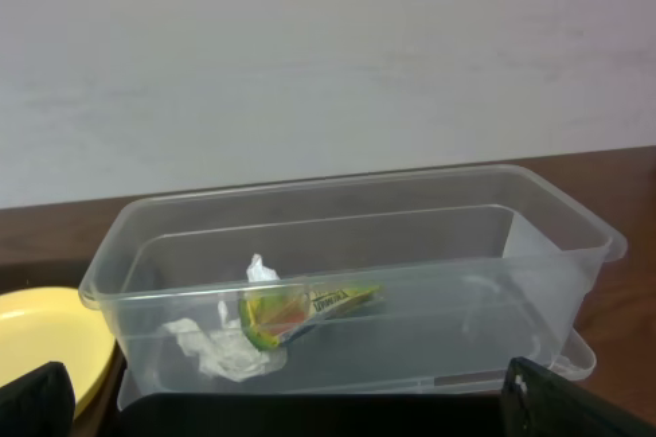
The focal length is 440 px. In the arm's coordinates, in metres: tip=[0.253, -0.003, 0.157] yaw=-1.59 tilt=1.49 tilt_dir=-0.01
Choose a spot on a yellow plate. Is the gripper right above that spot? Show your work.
Yellow plate: at (27, 328)
Going straight down, the gripper lands: below the picture
Error right in the picture ≈ -0.241 m
Error up in the picture ≈ 0.228 m
Picture right, in the arm's axes = (cos(yaw), sin(yaw)) = (cos(-1.59), sin(-1.59)) = (-0.019, -1.000)
Picture up, in the arm's axes = (-sin(yaw), cos(yaw)) = (1.000, -0.019)
Move = error right × picture right + error up × picture up = -0.241 × (-0.019, -1.000) + 0.228 × (1.000, -0.019) = (0.233, 0.237) m
New position = tip + move = (0.253, -0.003) + (0.233, 0.237) = (0.486, 0.234) m
Distance to move = √(0.233² + 0.237²) = 0.332 m
Lined up (within 0.02 m)? 0.332 ≥ 0.02, so no
